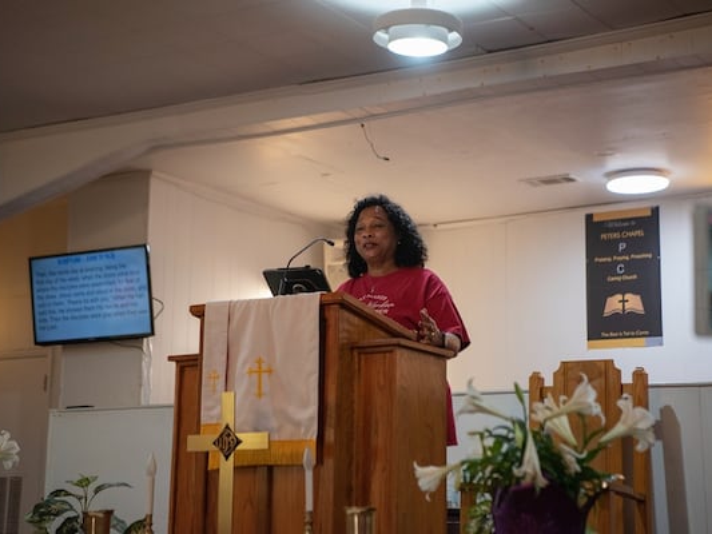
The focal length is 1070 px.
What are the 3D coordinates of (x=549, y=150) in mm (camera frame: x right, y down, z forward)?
(1279, -772, 7061)

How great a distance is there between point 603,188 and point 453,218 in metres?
1.51

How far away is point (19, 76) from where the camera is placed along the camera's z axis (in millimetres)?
5981

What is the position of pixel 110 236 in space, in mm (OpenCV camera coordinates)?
(-1763, -216, 7687)

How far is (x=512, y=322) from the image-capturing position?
350 inches

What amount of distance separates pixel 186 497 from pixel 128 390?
4336 mm

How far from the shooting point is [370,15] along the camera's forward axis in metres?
5.07

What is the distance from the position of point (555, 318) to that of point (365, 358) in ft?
18.9

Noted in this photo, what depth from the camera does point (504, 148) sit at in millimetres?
7047

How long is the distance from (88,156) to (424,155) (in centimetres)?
220

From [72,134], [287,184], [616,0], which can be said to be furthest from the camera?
[287,184]

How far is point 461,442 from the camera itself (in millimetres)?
5545

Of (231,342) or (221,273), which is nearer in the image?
(231,342)

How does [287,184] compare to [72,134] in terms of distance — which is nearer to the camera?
[72,134]

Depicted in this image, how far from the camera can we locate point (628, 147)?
6988 millimetres

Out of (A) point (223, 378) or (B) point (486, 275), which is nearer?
(A) point (223, 378)

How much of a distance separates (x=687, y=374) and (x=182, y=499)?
5513mm

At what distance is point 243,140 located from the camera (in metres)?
6.85

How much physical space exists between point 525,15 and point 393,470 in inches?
110

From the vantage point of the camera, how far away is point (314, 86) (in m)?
6.01

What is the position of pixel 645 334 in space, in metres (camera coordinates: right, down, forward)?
(2.21, 0.51, 8.15)

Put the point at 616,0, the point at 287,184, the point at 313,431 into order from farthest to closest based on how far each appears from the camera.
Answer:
the point at 287,184 → the point at 616,0 → the point at 313,431

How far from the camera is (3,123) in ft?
22.4
